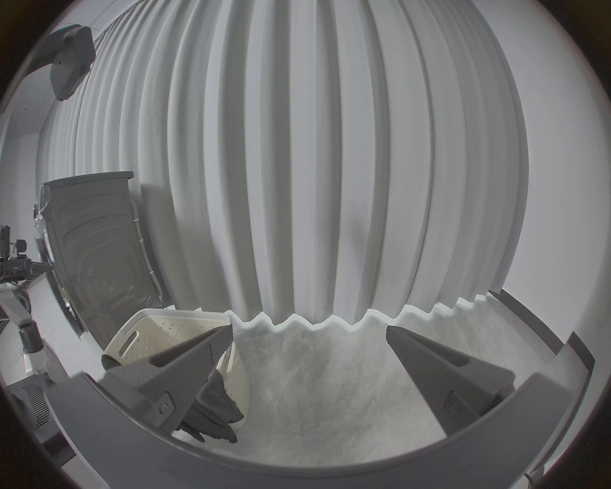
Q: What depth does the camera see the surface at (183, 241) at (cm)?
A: 65.6 cm
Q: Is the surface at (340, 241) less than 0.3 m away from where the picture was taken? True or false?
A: false
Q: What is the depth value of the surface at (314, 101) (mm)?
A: 480 mm
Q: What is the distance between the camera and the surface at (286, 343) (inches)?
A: 28.3 in
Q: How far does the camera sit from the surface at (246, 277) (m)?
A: 0.756 m
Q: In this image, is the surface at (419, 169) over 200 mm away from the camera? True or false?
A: true
